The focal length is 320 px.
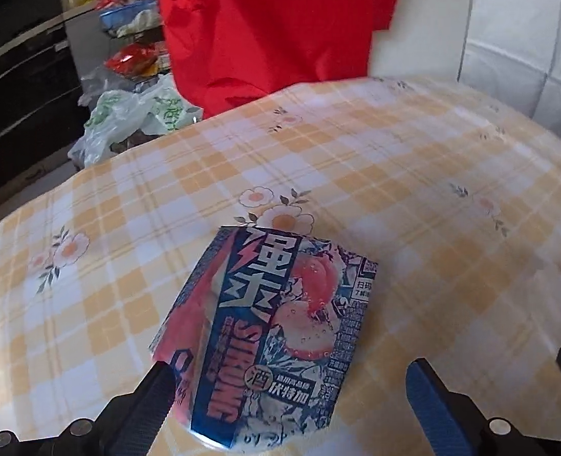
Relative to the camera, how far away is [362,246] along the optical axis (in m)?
0.20

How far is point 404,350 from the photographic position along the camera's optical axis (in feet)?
0.48

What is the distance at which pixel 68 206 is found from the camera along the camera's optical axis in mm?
262

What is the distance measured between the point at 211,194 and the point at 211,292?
119 mm

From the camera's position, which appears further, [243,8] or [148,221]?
[243,8]

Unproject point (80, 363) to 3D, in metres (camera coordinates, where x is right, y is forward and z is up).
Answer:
(-0.121, 0.147, -0.075)

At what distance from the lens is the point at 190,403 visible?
0.11m

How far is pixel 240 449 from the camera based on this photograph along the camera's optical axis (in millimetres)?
101

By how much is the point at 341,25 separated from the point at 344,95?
0.10m

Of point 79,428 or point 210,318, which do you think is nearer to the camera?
point 79,428

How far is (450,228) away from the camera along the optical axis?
0.689ft

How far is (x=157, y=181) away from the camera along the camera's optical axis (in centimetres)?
27.1

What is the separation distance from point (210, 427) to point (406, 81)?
0.52 meters

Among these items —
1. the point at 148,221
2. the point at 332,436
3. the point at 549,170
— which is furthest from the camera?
the point at 549,170

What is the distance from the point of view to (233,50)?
343mm

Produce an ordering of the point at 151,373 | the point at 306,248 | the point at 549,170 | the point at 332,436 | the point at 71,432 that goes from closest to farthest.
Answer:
the point at 71,432, the point at 151,373, the point at 332,436, the point at 306,248, the point at 549,170

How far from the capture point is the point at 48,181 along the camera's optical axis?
127.9 centimetres

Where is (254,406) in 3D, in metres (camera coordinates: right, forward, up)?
(-0.011, 0.113, -0.072)

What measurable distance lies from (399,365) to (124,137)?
3.089 feet

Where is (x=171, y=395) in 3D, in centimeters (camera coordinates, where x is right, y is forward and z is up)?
(-4.0, 9.7, -5.9)

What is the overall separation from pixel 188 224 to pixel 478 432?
0.699 feet

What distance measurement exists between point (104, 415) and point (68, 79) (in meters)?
1.71

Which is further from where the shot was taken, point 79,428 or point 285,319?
point 285,319
